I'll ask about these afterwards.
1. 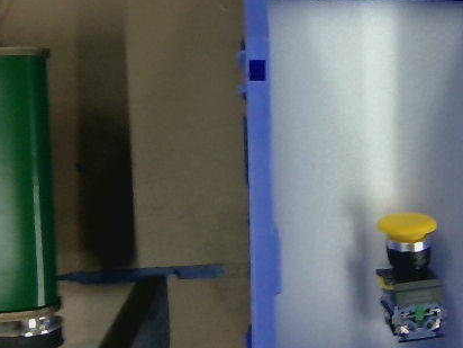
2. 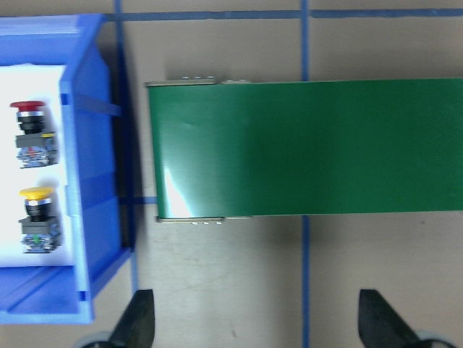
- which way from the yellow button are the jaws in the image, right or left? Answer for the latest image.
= right
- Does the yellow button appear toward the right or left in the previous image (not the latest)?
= right
